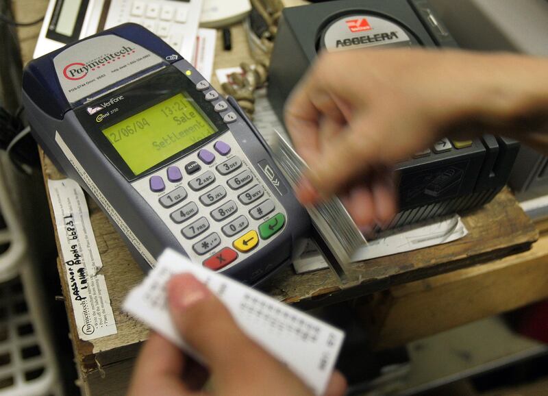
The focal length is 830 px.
**Is it the handwritten note paper at 81,261 or point 387,106 that's closer to the camera?
1) point 387,106
2) the handwritten note paper at 81,261**
1

**Please tell me the depth of the white receipt paper at 251,317 as seen from the camera.
1) 30cm
2) 43cm**
2

**Please determine whether the terminal keypad at 218,203 is closer to the camera than point 223,21.
1) Yes
2) No**
1

**Answer this for the image: point 396,85 closer to the camera than point 299,70?
1) No
2) Yes**
2

**Let me know the depth of the credit card terminal at 164,155.
1) 51cm
2) 91cm**
1

